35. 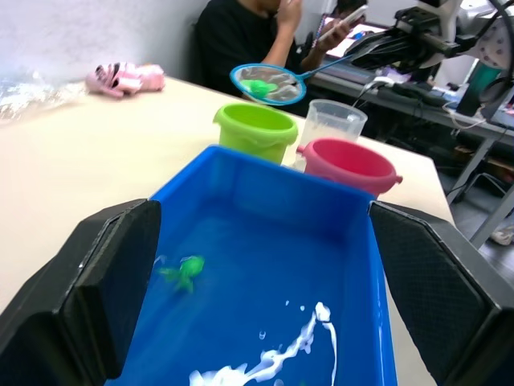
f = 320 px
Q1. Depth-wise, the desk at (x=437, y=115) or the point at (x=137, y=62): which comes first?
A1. the point at (x=137, y=62)

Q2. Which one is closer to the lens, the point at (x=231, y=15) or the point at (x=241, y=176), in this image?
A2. the point at (x=241, y=176)

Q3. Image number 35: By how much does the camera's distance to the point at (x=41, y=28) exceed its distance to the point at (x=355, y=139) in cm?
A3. 8.5cm

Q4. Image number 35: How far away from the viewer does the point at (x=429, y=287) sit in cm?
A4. 6.8cm

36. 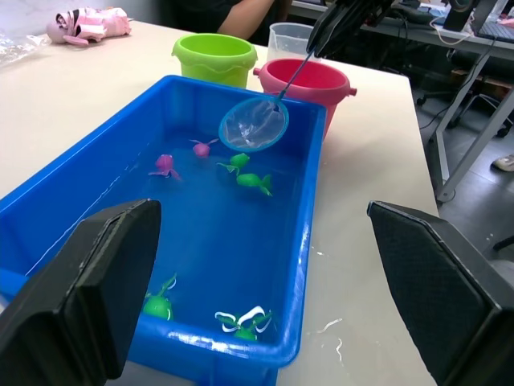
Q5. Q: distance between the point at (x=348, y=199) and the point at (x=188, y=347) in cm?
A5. 25.7cm

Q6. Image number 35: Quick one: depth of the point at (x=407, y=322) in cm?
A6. 7.8cm

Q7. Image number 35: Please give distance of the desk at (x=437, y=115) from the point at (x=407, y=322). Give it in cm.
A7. 129.2cm

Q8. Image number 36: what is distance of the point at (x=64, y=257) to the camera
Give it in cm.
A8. 6.1cm

